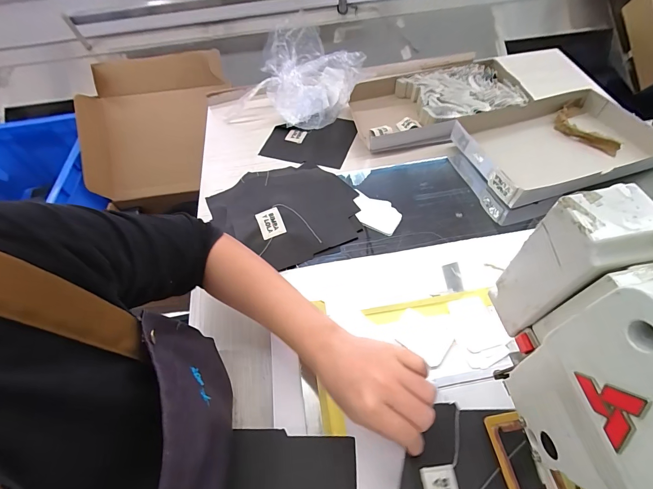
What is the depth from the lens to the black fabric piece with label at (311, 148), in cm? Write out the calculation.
Opposite edges: (270, 134), (351, 145)
Physical size across the line of sight ≈ 15.9 cm
Size in the image = sqrt((351 - 270)^2 + (145 - 134)^2) = 82 px
Focal length ≈ 320 px
Distance = focal length * physical size / size in the image = 320 * 15.9 / 82 = 62.0 cm
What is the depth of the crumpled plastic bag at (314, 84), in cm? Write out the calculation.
Opposite edges: (263, 57), (366, 57)
Physical size across the line of sight ≈ 20.6 cm
Size in the image = 366 - 263 = 103 px
Distance = focal length * physical size / size in the image = 320 * 20.6 / 103 = 64.0 cm
